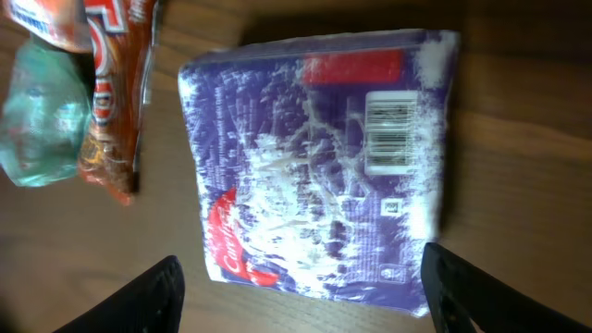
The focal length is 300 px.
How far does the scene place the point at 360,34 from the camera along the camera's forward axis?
5.30 inches

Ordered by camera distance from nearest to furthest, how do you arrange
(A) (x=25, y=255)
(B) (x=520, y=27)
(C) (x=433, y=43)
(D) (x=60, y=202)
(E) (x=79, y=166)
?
(C) (x=433, y=43) < (B) (x=520, y=27) < (E) (x=79, y=166) < (D) (x=60, y=202) < (A) (x=25, y=255)

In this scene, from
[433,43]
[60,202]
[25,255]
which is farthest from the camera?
[25,255]

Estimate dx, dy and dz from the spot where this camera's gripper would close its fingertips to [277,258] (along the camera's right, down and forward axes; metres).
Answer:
(-0.007, 0.011, 0.053)

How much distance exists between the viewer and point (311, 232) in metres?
0.139

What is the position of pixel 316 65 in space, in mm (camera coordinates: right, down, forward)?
(9, -39, 117)

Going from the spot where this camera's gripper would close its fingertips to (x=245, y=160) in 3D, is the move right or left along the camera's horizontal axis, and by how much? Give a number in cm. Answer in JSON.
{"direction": "left", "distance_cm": 2.2}

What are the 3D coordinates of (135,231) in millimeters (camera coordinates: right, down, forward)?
(-137, 58, 260)

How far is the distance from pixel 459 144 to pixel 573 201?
0.062m

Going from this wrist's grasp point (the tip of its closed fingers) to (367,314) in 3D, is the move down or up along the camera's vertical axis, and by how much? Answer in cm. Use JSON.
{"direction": "down", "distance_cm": 7.0}

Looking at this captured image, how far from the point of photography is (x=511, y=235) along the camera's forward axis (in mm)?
166

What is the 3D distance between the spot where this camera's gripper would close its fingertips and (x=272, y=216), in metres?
0.050

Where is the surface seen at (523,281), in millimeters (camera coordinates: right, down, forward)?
(132, 67, 171)

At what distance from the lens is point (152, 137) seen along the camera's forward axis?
0.729 feet

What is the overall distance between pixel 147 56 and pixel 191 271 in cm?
17.1

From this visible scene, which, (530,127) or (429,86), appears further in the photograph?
(530,127)

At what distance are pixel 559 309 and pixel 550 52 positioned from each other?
0.466ft

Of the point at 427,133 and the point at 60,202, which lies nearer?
the point at 427,133

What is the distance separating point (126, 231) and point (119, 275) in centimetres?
5.4

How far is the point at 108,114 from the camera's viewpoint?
0.630 feet

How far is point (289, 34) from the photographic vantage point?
0.170 meters

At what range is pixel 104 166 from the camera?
21.4cm

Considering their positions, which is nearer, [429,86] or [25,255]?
[429,86]

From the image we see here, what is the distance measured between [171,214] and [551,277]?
25.4 cm

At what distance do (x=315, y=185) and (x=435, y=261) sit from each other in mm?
58

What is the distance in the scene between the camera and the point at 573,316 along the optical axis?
16.9cm

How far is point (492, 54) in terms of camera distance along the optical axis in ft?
0.471
